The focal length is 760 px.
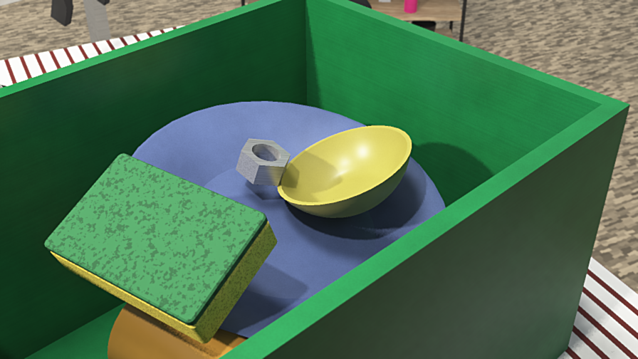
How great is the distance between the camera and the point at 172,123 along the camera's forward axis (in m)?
0.56

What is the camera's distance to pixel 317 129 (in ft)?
1.94

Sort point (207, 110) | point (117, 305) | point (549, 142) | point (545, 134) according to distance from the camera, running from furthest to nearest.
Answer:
1. point (117, 305)
2. point (207, 110)
3. point (545, 134)
4. point (549, 142)

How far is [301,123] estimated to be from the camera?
0.59 m

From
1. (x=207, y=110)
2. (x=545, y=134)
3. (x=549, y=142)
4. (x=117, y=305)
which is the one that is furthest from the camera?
(x=117, y=305)

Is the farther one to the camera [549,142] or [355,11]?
[355,11]

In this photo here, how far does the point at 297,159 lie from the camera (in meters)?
0.56

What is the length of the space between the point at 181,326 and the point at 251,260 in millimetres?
52

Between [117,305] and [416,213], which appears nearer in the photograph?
[416,213]

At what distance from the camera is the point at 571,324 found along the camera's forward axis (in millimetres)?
581

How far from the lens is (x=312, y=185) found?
55.8 centimetres

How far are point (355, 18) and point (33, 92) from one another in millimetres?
254

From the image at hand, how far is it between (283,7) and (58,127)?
0.698ft

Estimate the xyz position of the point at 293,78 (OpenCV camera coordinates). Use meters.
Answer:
(-0.023, -0.090, 0.675)

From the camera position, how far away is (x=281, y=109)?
0.59 m

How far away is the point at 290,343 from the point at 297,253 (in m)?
0.20

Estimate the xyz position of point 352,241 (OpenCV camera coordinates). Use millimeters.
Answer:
(24, 43, 527)

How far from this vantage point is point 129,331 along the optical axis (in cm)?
44.9

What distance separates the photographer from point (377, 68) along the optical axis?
0.61 meters

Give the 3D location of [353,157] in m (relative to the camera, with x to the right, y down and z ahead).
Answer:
(0.026, -0.016, 0.568)

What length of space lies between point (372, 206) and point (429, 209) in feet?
0.18

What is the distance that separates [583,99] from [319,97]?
10.36 inches

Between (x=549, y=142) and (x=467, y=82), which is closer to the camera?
(x=549, y=142)
